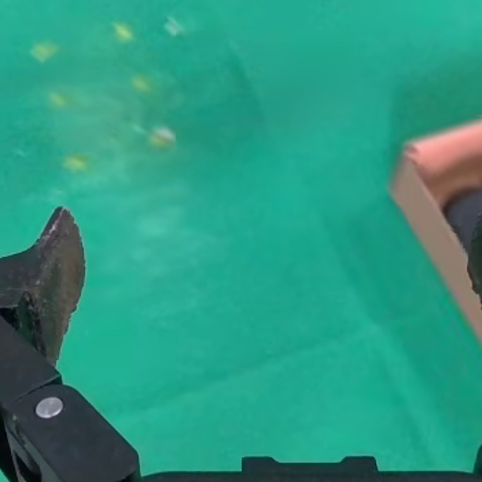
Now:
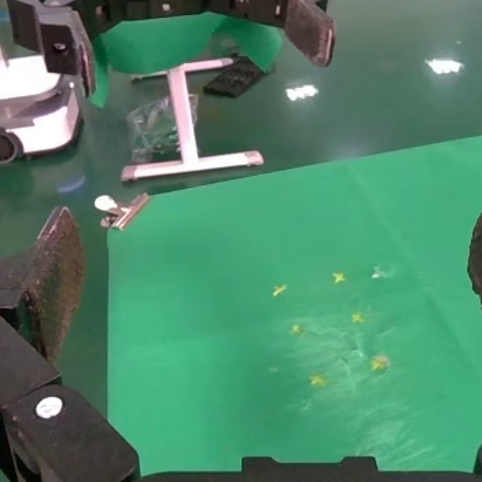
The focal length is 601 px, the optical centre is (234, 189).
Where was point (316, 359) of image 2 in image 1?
[78, 136]
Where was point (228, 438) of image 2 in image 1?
out of view
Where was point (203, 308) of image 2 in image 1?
out of view
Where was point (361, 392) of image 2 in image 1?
[131, 174]
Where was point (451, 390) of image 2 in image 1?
[243, 166]
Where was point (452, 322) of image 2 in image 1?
[257, 84]
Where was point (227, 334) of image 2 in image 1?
out of view
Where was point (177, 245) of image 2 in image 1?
out of view
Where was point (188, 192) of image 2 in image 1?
out of view
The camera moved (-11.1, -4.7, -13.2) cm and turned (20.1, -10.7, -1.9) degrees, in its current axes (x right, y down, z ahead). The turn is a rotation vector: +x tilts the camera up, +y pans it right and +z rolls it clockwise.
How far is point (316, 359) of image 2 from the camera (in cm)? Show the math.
In image 1: (78, 136)
Lens distortion: small
With the camera's turn undone = (78, 136) rotated by (-20.1, 10.7, 1.9) degrees = (190, 346)
Parallax in x = 190 - 316 = -126 px
Pixels from centre = 190 - 234 = -44 px
Depth = (focal length * move right - pixels from centre * move ahead) / parallax = (601 * (-11.1) - (-44) * (-13.2)) / (-126) = (-6671.1 - 580.8) / (-126) = -7251.9 / (-126) = 57.6 cm
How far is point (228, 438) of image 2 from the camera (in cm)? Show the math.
In image 1: out of view, so can't triangulate
Depth: about 50.7 cm
